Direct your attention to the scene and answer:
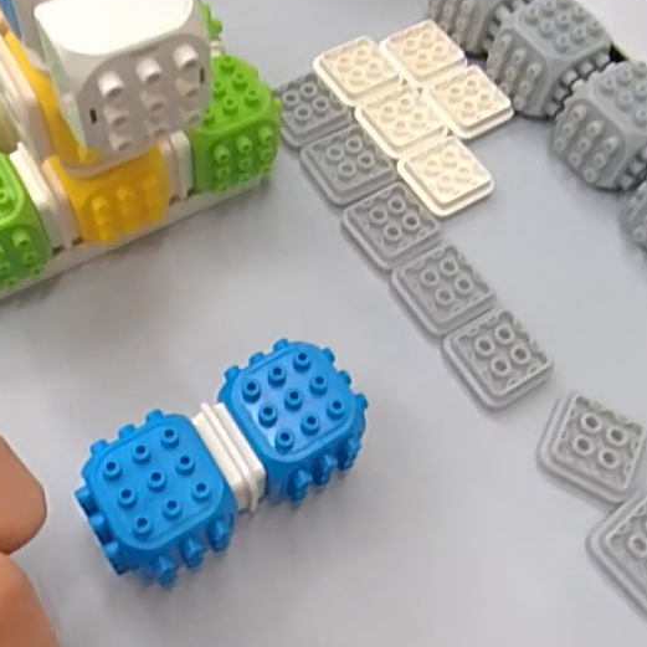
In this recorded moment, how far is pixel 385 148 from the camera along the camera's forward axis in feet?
0.944

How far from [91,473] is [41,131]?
0.088m

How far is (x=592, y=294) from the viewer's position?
0.910 feet

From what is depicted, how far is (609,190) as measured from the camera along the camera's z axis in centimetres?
29.4

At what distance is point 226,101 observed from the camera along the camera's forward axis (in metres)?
0.244

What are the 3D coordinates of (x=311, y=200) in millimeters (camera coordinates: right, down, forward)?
(-4, -43, 282)

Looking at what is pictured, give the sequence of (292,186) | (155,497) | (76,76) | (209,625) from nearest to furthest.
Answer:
(76,76) → (155,497) → (209,625) → (292,186)

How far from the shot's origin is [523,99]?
0.299 meters

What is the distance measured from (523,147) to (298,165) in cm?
8.6

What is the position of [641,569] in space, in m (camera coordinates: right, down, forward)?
(0.088, 0.068, 0.230)

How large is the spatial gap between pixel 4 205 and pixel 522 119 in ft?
0.630

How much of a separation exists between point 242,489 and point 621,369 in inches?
5.29

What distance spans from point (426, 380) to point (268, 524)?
65 millimetres

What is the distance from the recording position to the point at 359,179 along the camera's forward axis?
0.281 metres

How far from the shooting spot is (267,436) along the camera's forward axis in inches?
8.22

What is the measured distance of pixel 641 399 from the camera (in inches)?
10.36

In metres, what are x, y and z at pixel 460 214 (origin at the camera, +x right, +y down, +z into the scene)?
(0.048, -0.039, 0.285)

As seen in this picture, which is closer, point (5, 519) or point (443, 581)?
point (5, 519)

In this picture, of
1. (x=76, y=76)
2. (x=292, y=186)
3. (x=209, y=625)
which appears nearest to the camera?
(x=76, y=76)

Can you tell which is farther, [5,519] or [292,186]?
[292,186]

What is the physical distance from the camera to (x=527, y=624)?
0.737 feet

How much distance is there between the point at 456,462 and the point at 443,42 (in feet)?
0.547

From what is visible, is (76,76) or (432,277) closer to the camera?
(76,76)
